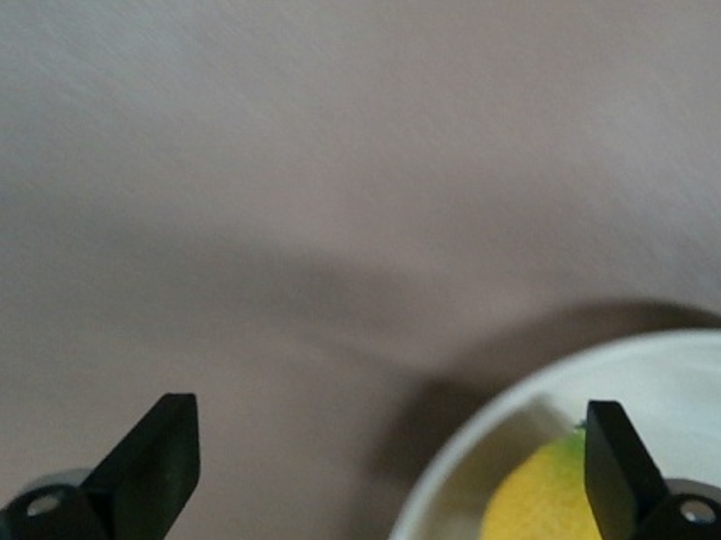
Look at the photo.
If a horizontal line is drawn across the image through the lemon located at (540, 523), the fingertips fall above it.
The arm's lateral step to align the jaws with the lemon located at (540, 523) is 3.8 cm to the right.
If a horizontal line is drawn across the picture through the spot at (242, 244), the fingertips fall below it.
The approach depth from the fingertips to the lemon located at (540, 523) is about 0.7 cm.
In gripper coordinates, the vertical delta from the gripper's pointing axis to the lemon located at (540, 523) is 2.9 cm down.
